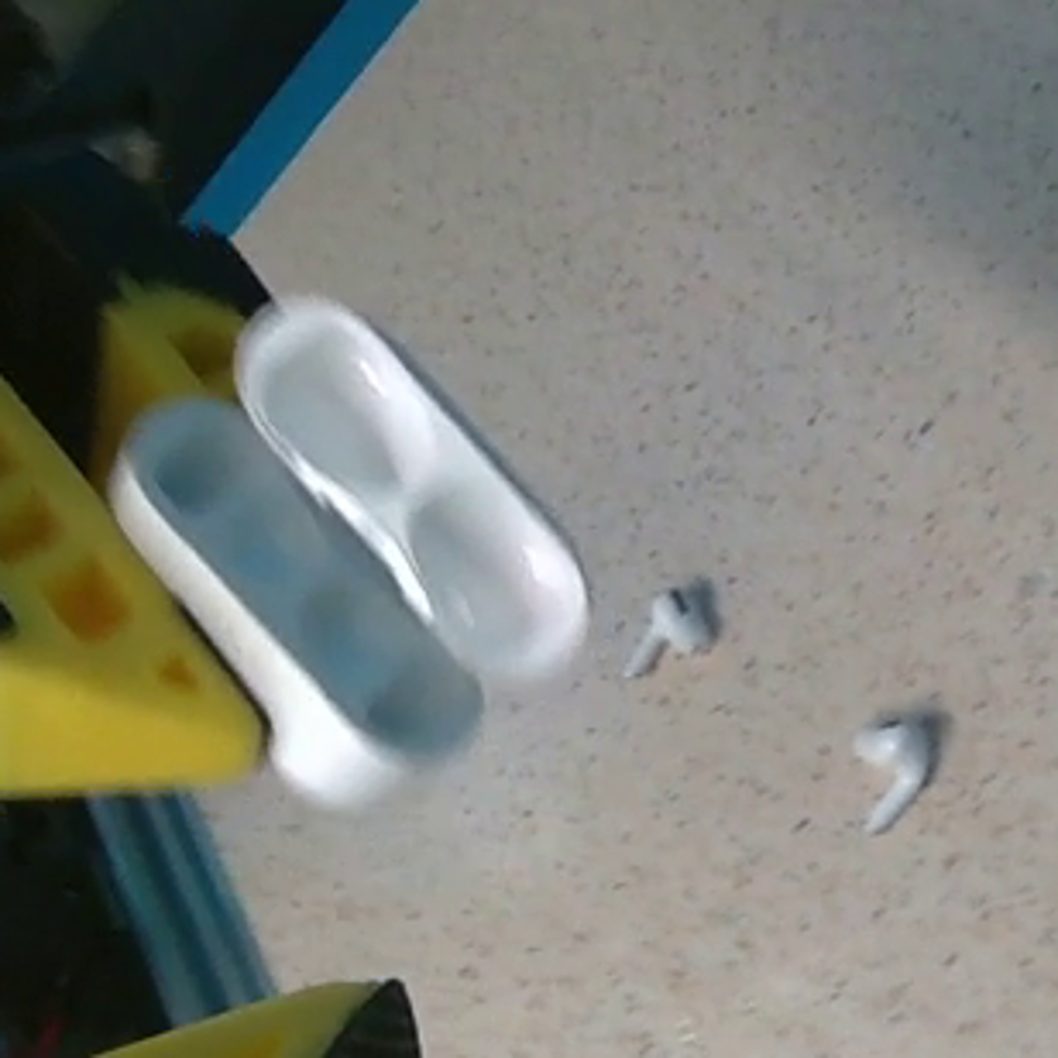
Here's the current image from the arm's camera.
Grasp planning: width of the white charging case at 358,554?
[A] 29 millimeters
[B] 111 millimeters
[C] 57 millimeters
C
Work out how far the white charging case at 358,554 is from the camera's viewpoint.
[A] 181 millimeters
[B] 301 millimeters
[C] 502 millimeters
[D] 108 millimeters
A
